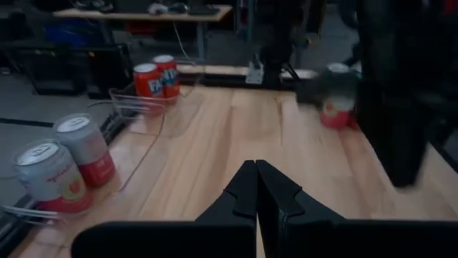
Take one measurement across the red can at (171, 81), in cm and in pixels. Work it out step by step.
True size ≈ 11.3 cm
Opposite edges: (162, 55), (176, 96)
Size in the image = √((176 − 162)² + (96 − 55)²) = 43 px
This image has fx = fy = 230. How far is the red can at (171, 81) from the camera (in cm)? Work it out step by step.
Distance from the camera = focal length × true size ÷ size in the image = 230 × 11.3 ÷ 43 = 60.4 cm
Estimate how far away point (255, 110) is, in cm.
64.4
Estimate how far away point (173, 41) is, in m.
2.75
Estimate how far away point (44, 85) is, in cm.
253.2
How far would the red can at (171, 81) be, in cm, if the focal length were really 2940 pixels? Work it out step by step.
Distance from the camera = focal length × true size ÷ size in the image = 2940 × 11.3 ÷ 43 = 772.6 cm
